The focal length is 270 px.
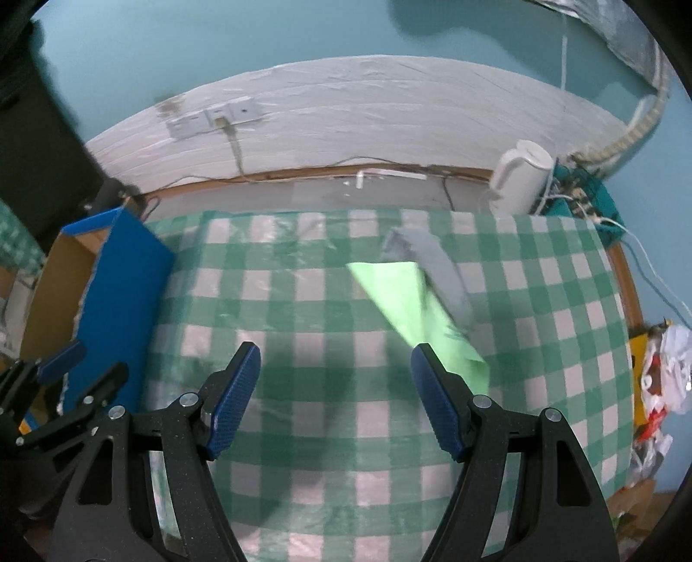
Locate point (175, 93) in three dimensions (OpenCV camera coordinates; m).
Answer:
(-0.486, -0.571, 0.556)

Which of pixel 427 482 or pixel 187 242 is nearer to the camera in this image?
pixel 427 482

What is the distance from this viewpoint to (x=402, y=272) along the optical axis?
252mm

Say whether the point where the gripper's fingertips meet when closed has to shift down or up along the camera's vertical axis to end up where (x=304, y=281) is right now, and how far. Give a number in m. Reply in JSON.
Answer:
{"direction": "up", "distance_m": 0.036}

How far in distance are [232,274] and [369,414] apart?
0.209 meters

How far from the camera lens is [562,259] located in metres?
0.254

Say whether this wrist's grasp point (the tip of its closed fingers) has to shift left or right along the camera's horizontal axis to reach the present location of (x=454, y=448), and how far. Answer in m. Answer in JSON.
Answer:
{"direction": "right", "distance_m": 0.034}

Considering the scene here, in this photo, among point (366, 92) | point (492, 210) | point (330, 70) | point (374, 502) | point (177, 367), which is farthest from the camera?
point (492, 210)

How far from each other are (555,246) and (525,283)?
0.081m

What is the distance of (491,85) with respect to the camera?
1.589ft

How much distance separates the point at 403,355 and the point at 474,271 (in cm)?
12.5

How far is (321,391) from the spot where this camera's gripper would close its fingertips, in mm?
131

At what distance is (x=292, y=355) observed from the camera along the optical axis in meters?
0.256

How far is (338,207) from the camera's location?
81.1cm

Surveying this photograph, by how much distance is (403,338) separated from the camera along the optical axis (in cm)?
25.5

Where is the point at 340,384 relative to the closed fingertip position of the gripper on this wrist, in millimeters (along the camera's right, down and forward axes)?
(4, 63, 112)

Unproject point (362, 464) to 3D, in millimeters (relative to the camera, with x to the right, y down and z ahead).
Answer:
(26, 169, 202)

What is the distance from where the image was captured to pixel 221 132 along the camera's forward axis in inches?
28.17

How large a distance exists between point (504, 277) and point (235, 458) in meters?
0.347

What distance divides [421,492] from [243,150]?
37.83 inches

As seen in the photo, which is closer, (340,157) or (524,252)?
(524,252)

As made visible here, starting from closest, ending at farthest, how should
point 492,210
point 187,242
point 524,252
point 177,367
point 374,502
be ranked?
point 374,502
point 177,367
point 524,252
point 187,242
point 492,210

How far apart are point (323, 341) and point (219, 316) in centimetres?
11.6

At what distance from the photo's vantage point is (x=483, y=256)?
275 mm

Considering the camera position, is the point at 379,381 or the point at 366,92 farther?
the point at 366,92

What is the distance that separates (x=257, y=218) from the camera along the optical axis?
0.308 meters

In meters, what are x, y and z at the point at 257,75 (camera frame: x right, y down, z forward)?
(-0.207, -0.552, 0.544)
